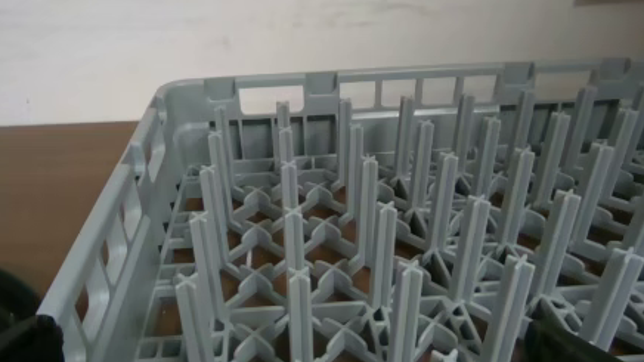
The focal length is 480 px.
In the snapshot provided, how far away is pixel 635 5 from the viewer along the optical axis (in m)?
0.593

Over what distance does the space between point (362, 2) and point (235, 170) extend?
257 millimetres

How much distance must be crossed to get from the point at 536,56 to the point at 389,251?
43.7 cm

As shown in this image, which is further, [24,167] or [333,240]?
[24,167]

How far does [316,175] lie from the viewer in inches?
18.20

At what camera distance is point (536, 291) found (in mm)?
320

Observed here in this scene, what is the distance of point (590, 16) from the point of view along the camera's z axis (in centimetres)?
59.5

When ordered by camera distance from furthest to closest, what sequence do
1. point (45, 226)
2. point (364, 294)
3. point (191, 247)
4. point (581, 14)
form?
point (581, 14) → point (45, 226) → point (191, 247) → point (364, 294)

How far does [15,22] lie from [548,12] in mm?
640

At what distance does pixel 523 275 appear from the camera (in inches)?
9.39

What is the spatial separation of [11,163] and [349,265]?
1.375 feet

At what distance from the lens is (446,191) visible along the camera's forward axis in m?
0.350

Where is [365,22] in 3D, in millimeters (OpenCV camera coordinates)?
(51, -190, 575)

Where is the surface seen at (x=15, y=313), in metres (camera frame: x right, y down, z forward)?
(-0.214, 0.093, 0.321)

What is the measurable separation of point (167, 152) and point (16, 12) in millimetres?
309

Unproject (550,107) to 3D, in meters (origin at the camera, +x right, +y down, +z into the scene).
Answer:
(0.228, -0.075, 0.495)

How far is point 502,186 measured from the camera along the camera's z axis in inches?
17.35

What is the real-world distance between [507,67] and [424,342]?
0.981 feet

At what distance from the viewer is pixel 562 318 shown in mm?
306

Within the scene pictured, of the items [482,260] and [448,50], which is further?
[448,50]

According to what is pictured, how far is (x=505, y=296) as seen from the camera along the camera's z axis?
0.245 meters

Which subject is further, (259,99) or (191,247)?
(259,99)

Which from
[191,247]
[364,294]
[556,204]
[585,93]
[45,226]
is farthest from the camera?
[585,93]
